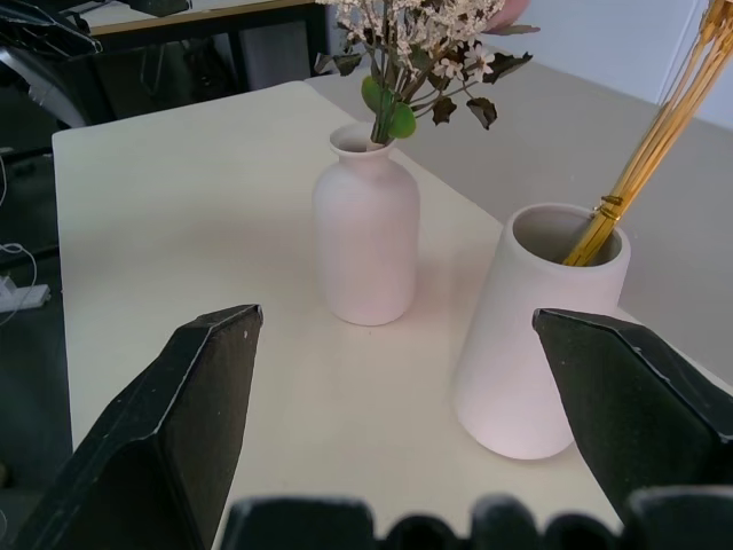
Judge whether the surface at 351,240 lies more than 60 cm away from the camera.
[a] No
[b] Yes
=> a
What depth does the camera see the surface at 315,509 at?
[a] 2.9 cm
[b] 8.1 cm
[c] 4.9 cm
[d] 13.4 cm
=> c
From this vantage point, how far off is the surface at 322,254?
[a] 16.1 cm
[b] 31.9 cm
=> b
